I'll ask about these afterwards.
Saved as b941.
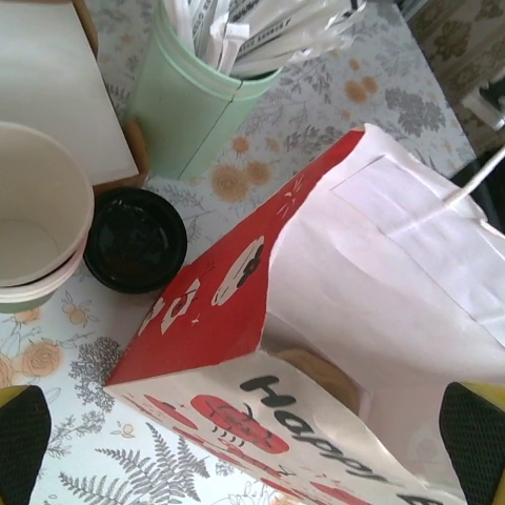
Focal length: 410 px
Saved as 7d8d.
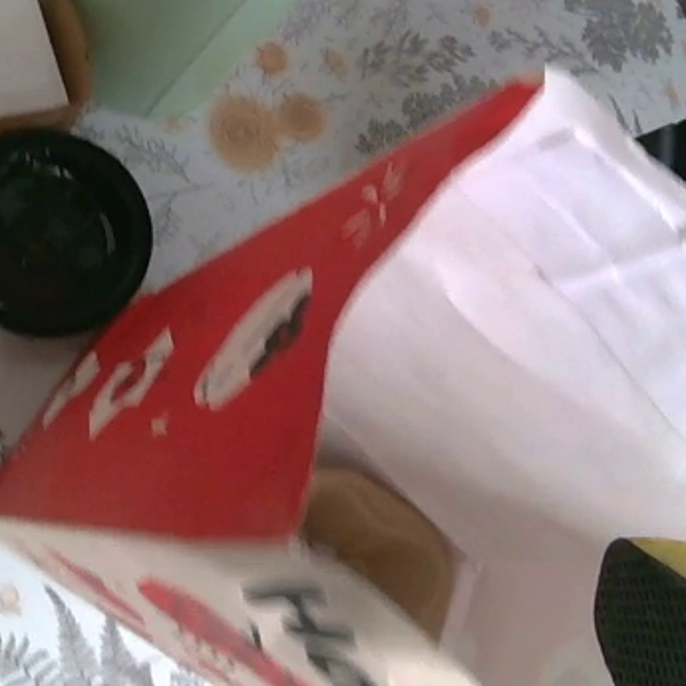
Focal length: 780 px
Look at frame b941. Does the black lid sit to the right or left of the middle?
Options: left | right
left
